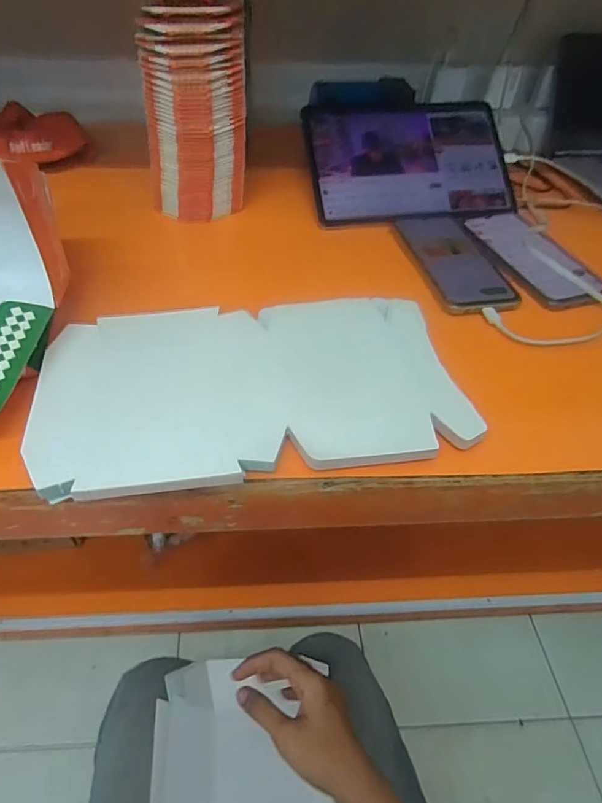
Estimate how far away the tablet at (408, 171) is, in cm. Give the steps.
Edge pixels: (310, 167), (504, 156)
Actual size ≈ 24.0 cm
Size in pixels = √((504 - 310)² + (167 - 156)²) = 194 px
Focal length ≈ 490 px
Distance = focal length × actual size / size in pixels = 490 × 24.0 / 194 = 60.6 cm
